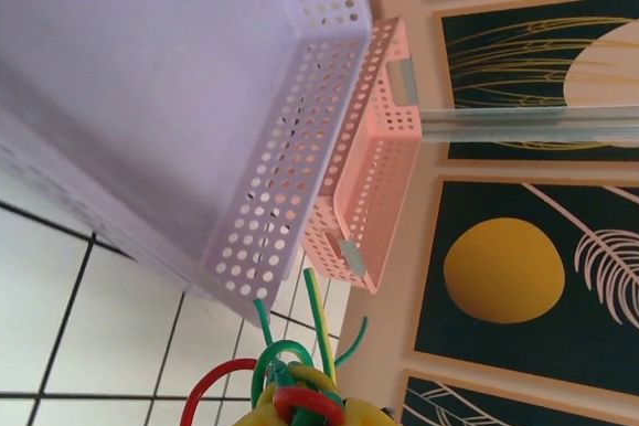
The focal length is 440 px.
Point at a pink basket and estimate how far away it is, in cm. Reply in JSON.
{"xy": [348, 234], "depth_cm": 45.8}
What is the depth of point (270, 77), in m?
0.434
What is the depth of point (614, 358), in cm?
61.1
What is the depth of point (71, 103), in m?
0.254
